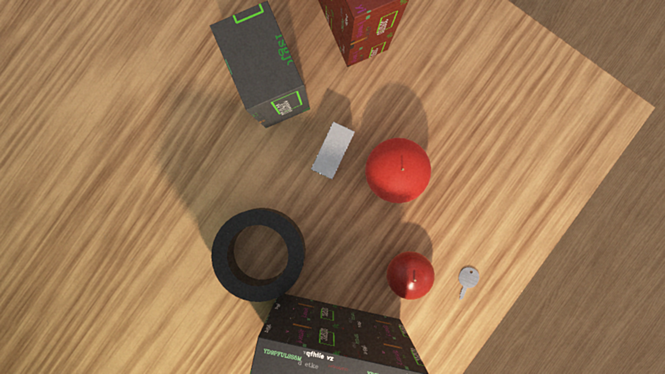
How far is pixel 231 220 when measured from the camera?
66.8 cm

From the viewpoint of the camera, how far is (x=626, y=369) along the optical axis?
4.982ft

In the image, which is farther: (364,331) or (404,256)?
(404,256)

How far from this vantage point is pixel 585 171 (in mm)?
718

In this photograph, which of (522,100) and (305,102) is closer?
(305,102)

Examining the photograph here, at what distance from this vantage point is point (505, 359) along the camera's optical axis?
1517mm

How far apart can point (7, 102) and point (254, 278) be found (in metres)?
0.402

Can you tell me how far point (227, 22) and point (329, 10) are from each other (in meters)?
0.154

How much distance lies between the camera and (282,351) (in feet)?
1.661

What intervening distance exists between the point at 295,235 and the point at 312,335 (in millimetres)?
150

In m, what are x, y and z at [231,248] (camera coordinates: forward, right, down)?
(0.693, -0.130, 0.079)

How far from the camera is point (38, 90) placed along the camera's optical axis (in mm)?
714

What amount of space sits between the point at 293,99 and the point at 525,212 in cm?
35.1

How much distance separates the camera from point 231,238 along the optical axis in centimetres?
66.8

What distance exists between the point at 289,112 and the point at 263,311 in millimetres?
265

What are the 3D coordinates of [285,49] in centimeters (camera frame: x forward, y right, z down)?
(54.5, -4.8, -13.9)

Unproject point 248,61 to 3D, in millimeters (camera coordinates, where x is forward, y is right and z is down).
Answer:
(544, -85, -126)

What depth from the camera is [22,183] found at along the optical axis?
71.4 centimetres

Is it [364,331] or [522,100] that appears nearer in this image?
[364,331]

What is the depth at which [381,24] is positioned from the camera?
0.569 metres

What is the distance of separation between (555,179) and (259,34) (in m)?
0.434
